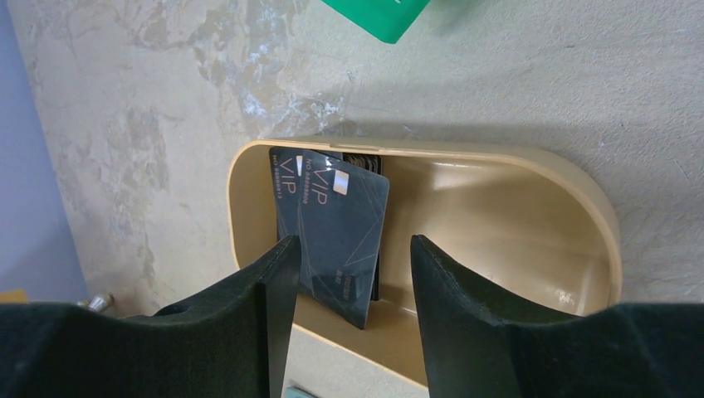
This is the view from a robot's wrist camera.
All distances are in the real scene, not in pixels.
The vector from the spot at pixel x=114, y=229 to the spot at pixel x=596, y=57 has a length of 53 centimeters.
Relative to the camera, the spot at pixel x=286, y=26 sits at a depth of 21 centimeters.
Depth-wise, the spot at pixel x=671, y=187 exceeds the spot at pixel x=454, y=369 by 4 centimeters.
The Euclidean distance from the spot at pixel x=454, y=369 to the spot at pixel x=286, y=26 measures 20 centimeters.
Of the two, the spot at pixel x=114, y=229 and the spot at pixel x=226, y=296, the one nearest the camera is the spot at pixel x=226, y=296.
The spot at pixel x=157, y=46 sits 30 centimeters from the camera.
